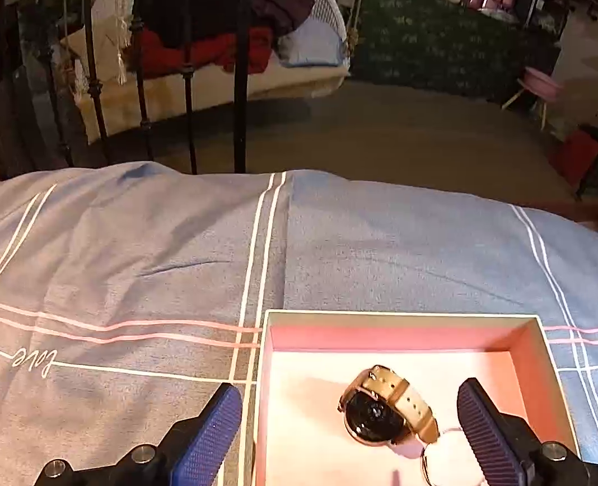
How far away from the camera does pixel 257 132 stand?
1539 millimetres

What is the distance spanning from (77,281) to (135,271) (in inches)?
2.52

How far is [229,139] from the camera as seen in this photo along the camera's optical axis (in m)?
1.432

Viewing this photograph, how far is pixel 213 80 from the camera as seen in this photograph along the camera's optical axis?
3.738 ft

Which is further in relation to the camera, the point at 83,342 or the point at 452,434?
the point at 83,342

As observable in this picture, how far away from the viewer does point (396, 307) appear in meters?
0.271

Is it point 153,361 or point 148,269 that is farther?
point 148,269

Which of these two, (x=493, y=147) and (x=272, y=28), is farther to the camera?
(x=493, y=147)

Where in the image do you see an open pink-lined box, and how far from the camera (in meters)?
(406, 322), 0.215 meters

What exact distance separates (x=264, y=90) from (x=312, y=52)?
24.8cm

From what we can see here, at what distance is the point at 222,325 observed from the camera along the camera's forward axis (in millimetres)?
261

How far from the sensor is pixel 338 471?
18.0 centimetres

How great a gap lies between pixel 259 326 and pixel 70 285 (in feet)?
0.634

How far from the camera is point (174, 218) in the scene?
341 mm

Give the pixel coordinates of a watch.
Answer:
(384, 409)

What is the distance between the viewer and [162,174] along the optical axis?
0.409 meters

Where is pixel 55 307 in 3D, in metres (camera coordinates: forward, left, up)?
(0.257, 0.229, -0.048)

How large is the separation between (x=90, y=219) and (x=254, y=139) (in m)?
1.246

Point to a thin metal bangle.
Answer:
(454, 468)

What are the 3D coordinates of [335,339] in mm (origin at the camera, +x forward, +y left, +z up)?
(230, -24, -66)
